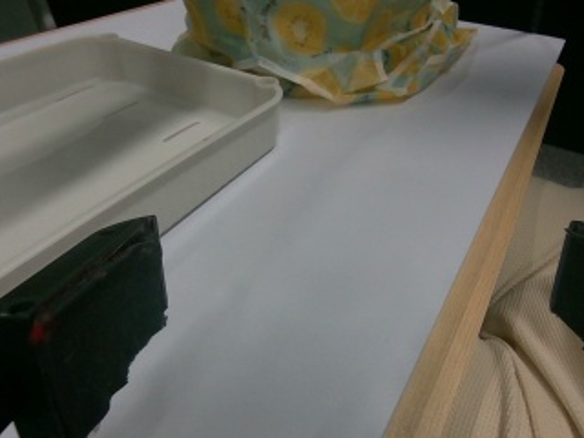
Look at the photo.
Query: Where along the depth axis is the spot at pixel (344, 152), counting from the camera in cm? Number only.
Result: 27.6
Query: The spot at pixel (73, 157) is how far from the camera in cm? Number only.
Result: 27.0
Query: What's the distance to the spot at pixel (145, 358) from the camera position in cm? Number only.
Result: 16.4
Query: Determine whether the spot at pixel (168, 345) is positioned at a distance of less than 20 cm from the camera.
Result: Yep.
